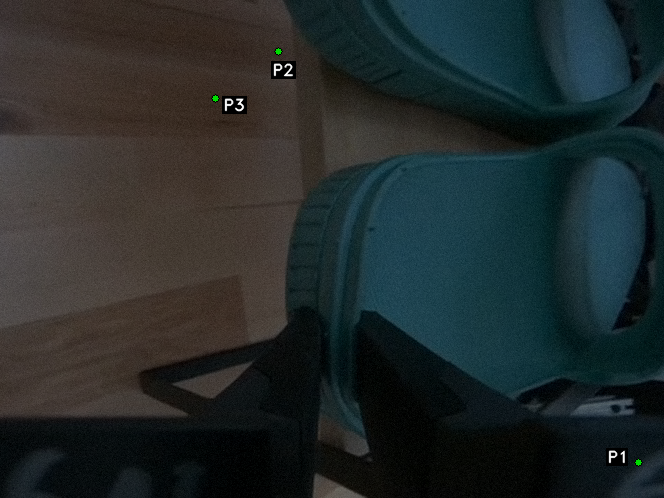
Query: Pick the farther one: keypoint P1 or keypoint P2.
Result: Keypoint P2.
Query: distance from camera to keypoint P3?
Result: About 287 millimetres.
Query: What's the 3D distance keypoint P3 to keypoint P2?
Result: About 73 millimetres.
